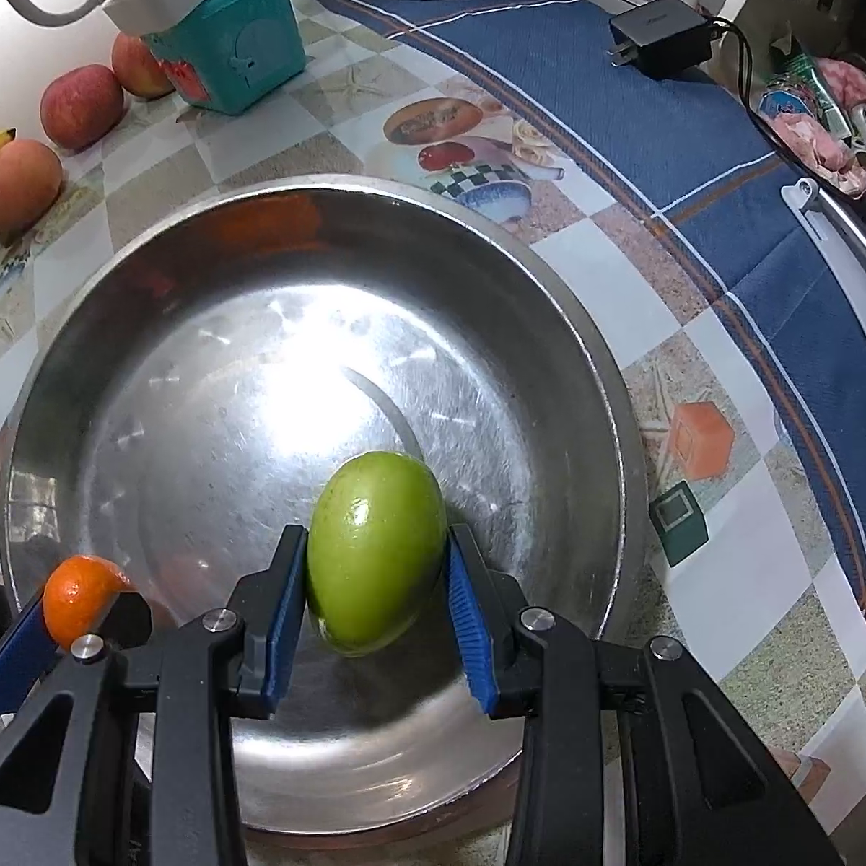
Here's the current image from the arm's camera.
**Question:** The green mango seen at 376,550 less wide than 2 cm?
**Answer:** No

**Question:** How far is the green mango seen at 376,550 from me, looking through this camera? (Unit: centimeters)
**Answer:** 10.1

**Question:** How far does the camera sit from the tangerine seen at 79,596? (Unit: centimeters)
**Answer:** 10.9

